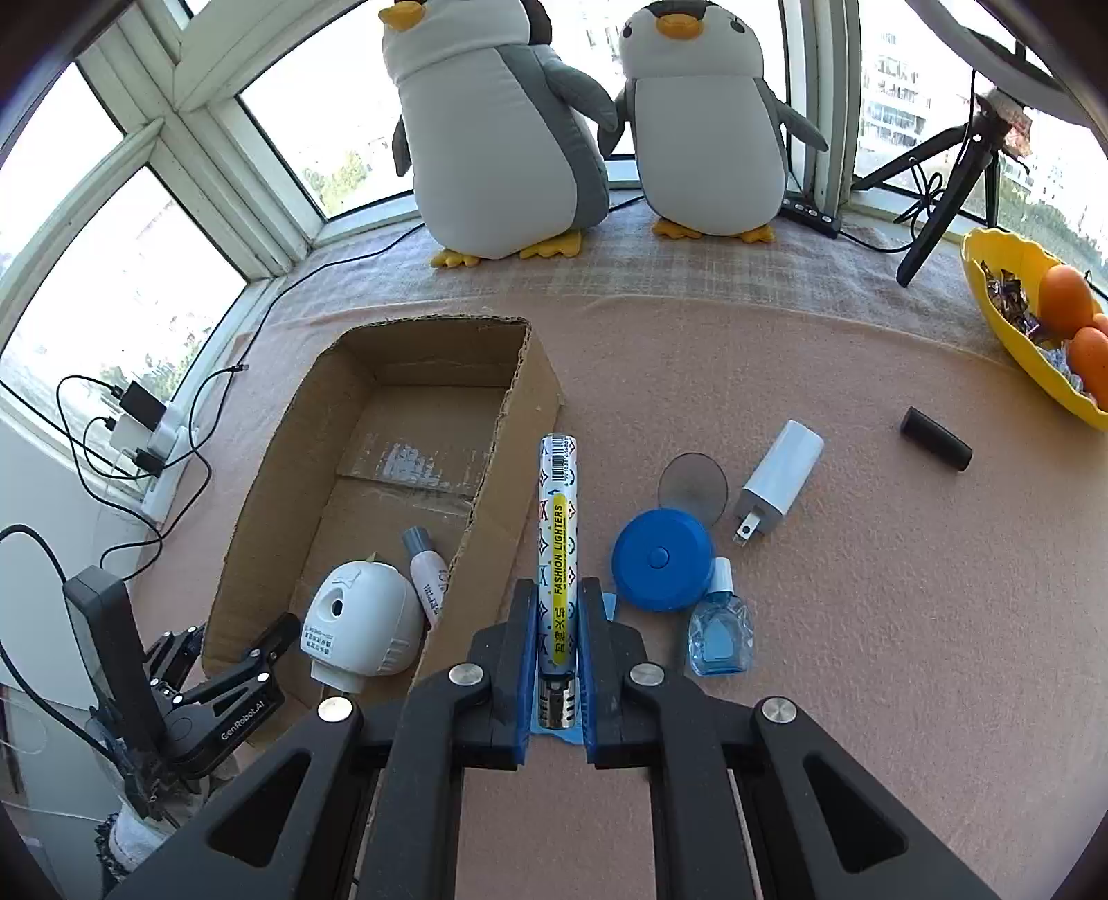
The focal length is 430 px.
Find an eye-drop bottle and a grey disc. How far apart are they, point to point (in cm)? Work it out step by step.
Eye-drop bottle: at (719, 628), depth ≈ 17.4 cm
Grey disc: at (692, 482), depth ≈ 20.9 cm
Gap across the image ≈ 6.6 cm
Depth gap = 20.9 - 17.4 = 3.5 cm
Distance = √(gap across the image² + depth gap²) = √(6.6² + 3.5²) = 7.5 cm
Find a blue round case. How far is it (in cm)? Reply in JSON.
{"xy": [661, 558], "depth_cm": 19.0}
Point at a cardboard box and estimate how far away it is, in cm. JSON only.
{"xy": [516, 415], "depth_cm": 19.6}
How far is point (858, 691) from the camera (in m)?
0.150
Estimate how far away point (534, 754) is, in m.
0.180
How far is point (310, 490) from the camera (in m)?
0.267
